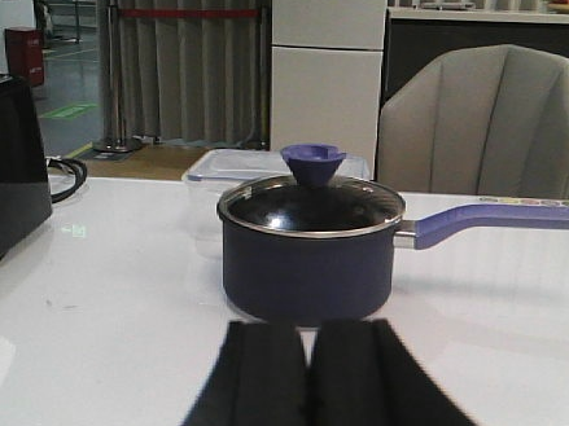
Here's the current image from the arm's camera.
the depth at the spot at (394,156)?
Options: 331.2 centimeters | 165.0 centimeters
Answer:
165.0 centimeters
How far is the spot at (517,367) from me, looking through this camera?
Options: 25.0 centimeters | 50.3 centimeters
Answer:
50.3 centimeters
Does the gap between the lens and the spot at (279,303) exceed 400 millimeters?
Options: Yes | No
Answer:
Yes
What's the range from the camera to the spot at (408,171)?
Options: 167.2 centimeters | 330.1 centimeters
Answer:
167.2 centimeters
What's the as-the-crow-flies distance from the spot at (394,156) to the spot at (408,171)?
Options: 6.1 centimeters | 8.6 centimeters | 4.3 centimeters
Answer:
6.1 centimeters
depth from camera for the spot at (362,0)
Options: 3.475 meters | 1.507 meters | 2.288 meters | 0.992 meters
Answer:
3.475 meters
